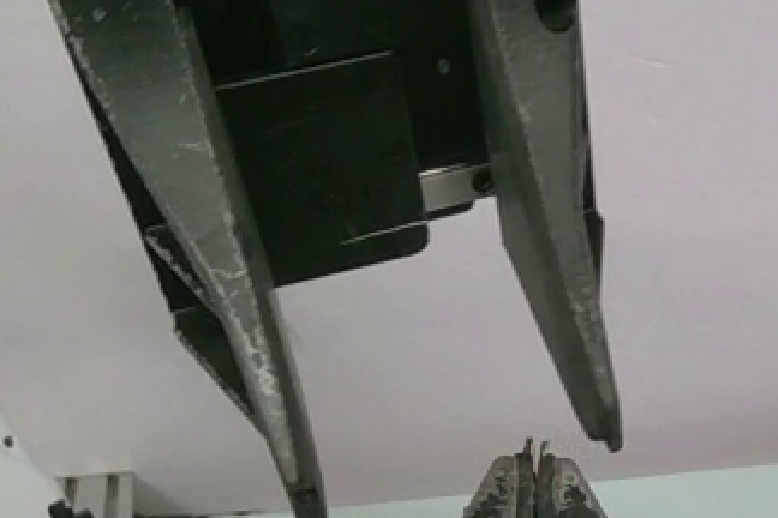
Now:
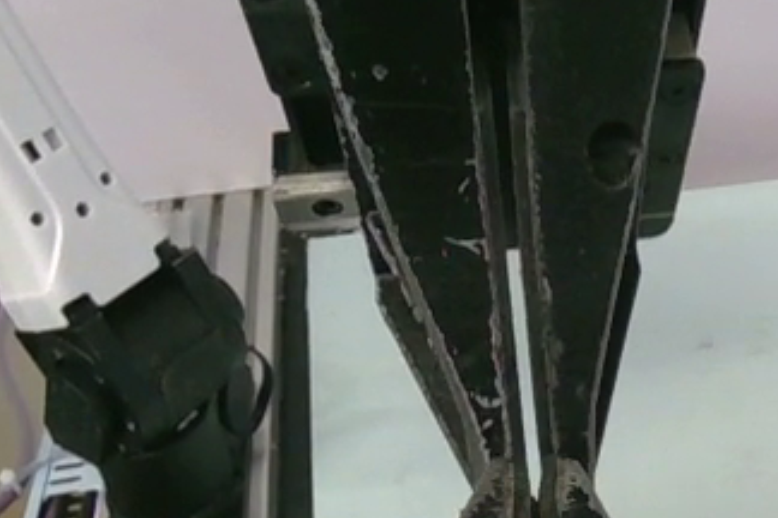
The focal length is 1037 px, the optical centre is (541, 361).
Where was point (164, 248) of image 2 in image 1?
[58, 508]
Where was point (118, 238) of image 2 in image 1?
[14, 496]
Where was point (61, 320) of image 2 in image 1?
out of view
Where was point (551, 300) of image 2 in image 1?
moved
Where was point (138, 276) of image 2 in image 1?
out of view
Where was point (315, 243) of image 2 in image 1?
out of view
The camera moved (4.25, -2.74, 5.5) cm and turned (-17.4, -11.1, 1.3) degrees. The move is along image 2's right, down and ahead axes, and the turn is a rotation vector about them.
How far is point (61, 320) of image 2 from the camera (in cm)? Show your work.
Match in image 1: out of view, so can't triangulate
Depth ~ 41.8 cm
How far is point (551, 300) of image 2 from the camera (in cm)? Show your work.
Match in image 1: it moved, so can't triangulate
Depth ~ 15.0 cm
